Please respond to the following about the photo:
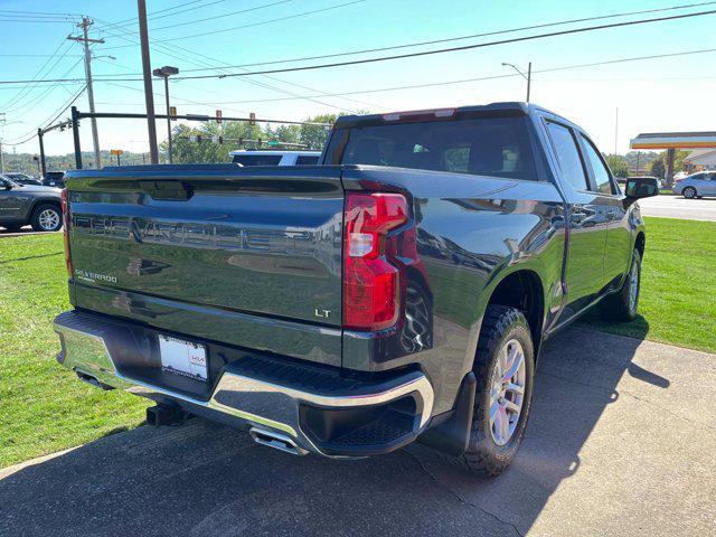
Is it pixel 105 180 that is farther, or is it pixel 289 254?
pixel 105 180

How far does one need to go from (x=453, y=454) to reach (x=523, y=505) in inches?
20.0

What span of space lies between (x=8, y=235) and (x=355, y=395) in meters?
14.6

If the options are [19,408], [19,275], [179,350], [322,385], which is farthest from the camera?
[19,275]

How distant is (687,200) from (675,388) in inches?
1315

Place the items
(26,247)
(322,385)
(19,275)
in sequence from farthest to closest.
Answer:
(26,247) → (19,275) → (322,385)

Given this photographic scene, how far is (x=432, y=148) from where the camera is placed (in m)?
3.92

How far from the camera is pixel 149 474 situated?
2.92 m

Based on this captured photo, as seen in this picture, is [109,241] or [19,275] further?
[19,275]

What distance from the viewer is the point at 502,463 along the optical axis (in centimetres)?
286

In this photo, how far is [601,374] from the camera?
4.44m

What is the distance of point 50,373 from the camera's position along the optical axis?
14.0ft

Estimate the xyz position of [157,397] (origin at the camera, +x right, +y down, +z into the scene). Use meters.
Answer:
(-0.93, 0.60, 2.57)

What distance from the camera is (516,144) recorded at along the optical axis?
12.1 feet

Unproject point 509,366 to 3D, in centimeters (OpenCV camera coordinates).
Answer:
(81, 52, 296)

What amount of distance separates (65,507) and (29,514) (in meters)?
0.15

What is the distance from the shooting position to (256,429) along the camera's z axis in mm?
2180

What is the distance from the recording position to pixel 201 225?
2.32 m

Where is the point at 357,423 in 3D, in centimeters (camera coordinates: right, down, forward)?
(0, 57, 206)

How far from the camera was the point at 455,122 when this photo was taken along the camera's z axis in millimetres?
3852

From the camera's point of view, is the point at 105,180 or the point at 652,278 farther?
the point at 652,278

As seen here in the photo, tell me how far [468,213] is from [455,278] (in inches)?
12.7

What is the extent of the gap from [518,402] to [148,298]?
6.63ft
